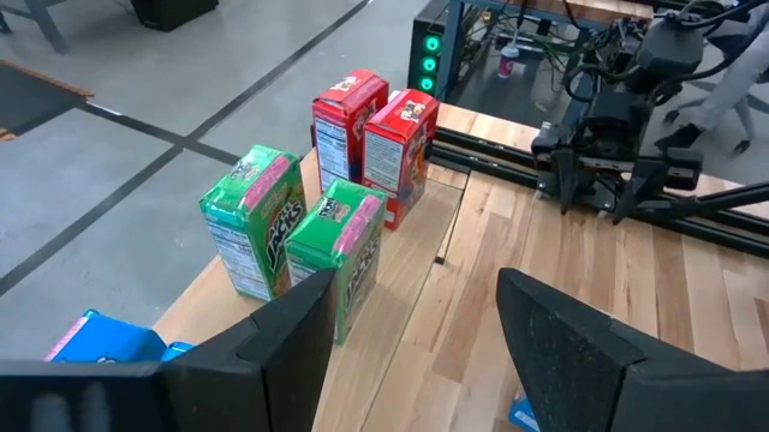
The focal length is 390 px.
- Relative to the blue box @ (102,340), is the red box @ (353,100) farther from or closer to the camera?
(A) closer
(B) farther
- B
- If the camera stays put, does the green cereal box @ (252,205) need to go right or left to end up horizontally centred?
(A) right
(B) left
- A
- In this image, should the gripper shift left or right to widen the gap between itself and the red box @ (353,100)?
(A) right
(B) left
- A
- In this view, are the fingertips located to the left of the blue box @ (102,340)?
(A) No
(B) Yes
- A
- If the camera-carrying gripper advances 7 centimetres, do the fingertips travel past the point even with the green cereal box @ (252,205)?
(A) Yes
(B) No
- B
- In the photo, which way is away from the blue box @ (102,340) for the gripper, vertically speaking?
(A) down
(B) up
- B
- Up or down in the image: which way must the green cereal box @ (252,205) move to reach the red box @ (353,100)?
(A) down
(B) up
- B
